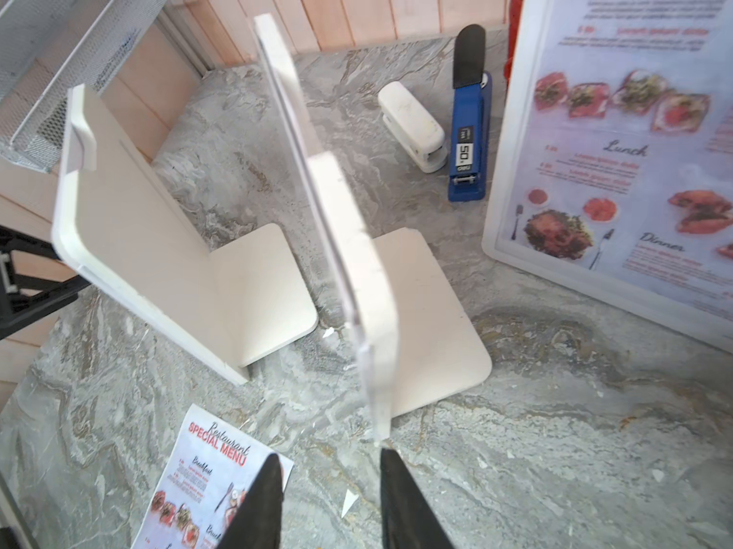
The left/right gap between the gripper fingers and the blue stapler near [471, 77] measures 4.8 inches right.
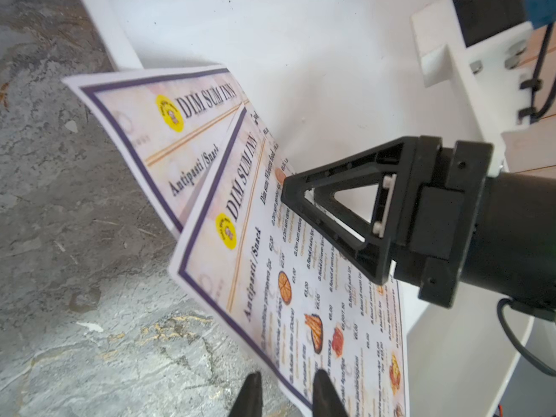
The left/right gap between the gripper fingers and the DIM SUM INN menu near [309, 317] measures 0.4 inches right.
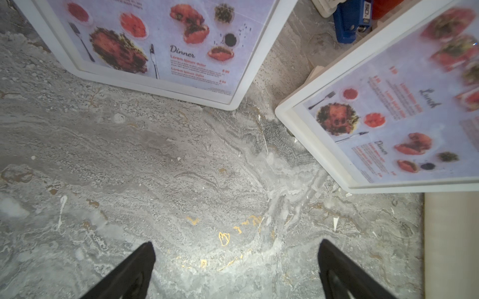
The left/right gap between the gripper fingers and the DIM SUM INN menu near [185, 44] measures 1.5 inches left.
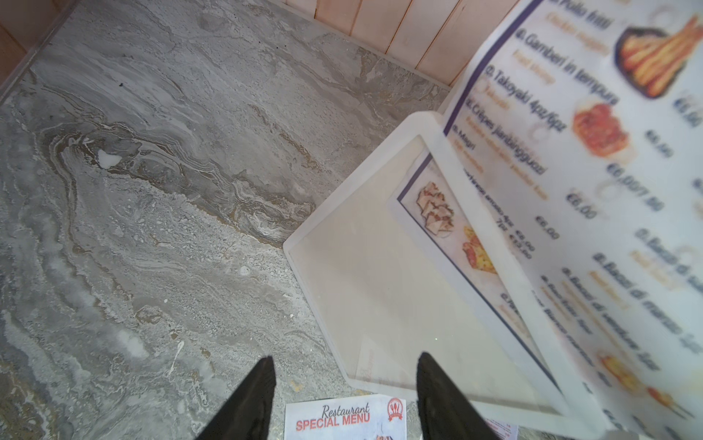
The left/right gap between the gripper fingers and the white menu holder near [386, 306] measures 1.2 inches right.
